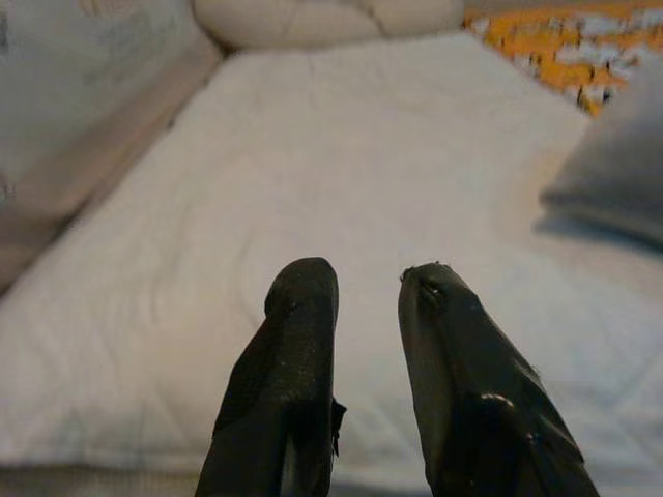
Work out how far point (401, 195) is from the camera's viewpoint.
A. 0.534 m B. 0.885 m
A. 0.534 m

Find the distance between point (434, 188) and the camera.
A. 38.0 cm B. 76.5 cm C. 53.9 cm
C. 53.9 cm

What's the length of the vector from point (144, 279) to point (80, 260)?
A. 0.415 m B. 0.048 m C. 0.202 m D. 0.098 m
D. 0.098 m

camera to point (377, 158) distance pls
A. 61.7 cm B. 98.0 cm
A. 61.7 cm

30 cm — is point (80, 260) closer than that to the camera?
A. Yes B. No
B. No

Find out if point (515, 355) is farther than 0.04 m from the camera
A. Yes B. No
A. Yes

